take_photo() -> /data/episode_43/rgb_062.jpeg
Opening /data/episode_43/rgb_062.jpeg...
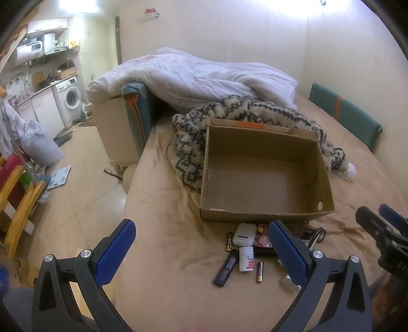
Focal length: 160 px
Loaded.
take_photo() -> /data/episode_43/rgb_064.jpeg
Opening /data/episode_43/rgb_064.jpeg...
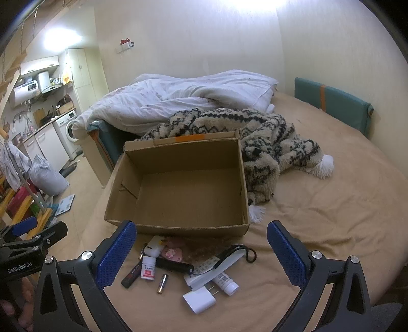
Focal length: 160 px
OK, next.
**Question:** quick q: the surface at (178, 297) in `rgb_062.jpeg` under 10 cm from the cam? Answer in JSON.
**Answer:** {"result": false}

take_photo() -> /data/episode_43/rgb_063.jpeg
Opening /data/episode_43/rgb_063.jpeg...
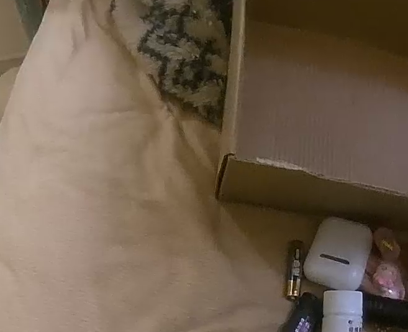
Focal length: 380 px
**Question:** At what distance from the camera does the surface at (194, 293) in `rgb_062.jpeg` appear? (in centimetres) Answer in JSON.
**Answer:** {"result_cm": 22.6}

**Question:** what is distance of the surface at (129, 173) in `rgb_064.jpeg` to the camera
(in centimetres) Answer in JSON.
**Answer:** {"result_cm": 36.2}

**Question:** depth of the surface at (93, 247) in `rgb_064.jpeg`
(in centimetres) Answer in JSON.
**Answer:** {"result_cm": 28.3}

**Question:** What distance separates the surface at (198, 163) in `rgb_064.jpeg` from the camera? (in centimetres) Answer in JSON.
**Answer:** {"result_cm": 39.0}

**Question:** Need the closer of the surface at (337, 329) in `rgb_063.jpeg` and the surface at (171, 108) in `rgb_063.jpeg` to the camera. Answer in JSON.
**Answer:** {"result": "surface at (337, 329) in `rgb_063.jpeg`"}

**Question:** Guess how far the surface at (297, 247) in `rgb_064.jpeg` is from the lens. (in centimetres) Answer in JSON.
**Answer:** {"result_cm": 6.9}

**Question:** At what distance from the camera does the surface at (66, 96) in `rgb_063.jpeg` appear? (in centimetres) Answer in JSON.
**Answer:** {"result_cm": 31.7}

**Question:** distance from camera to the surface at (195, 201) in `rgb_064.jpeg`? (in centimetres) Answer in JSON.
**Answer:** {"result_cm": 35.5}

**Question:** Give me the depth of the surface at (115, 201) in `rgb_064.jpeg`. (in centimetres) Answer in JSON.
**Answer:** {"result_cm": 29.9}

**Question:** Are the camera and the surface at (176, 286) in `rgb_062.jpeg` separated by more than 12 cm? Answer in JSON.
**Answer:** {"result": true}

